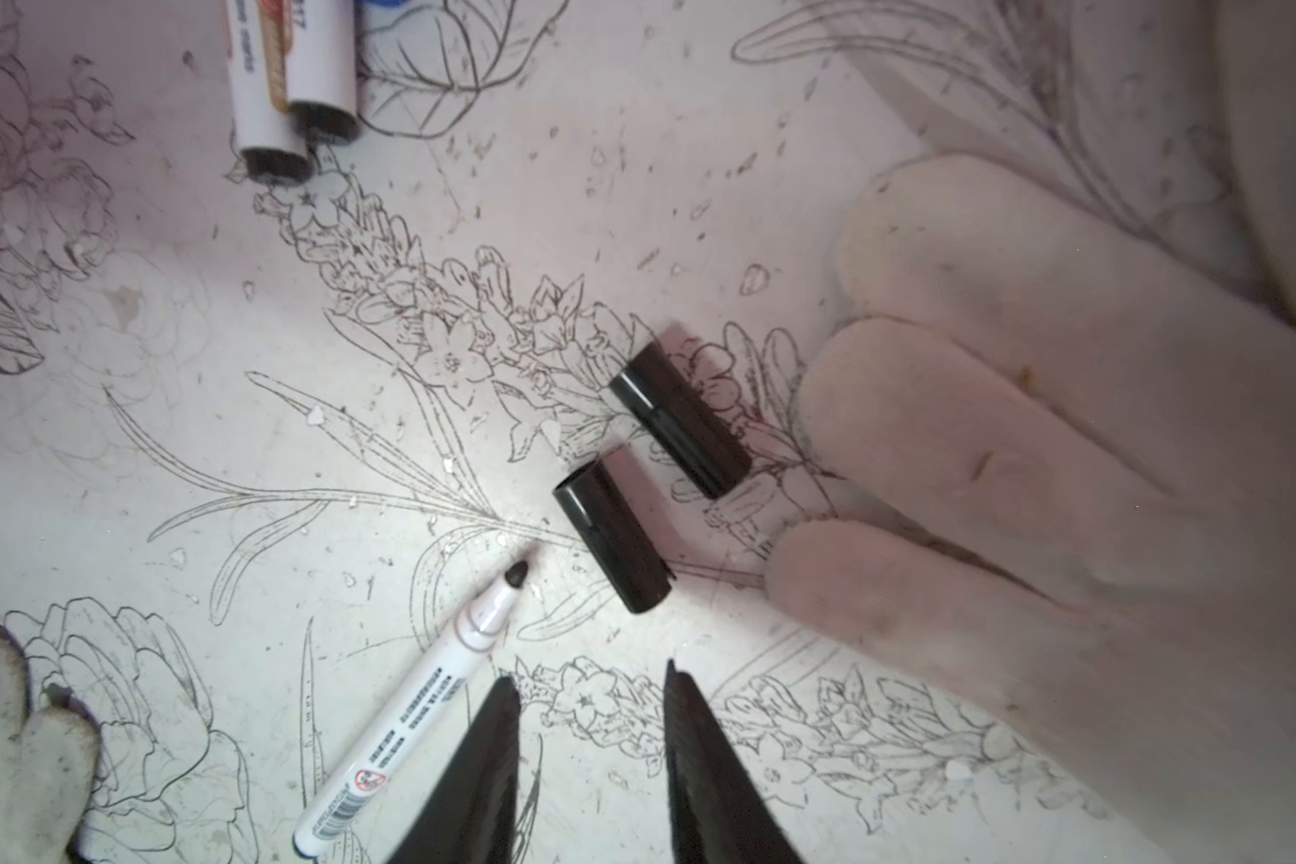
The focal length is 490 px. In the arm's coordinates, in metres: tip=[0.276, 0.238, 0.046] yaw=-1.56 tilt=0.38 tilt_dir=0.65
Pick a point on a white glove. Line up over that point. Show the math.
White glove: at (1037, 453)
Where the gripper would land: (615, 606)
Error right in the picture ≈ 0.083 m
Error up in the picture ≈ 0.045 m
Picture right, in the arm's axes = (cos(yaw), sin(yaw)) = (cos(-1.56), sin(-1.56)) = (0.011, -1.000)
Picture up, in the arm's axes = (-sin(yaw), cos(yaw)) = (1.000, 0.011)
Move = error right × picture right + error up × picture up = 0.083 × (0.011, -1.000) + 0.045 × (1.000, 0.011) = (0.046, -0.083) m
Goal = tip + move = (0.276, 0.238) + (0.046, -0.083) = (0.322, 0.155) m
Distance to move = √(0.046² + (-0.083)²) = 0.095 m
Lined up already (within 0.02 m)? 0.095 ≥ 0.02, so no
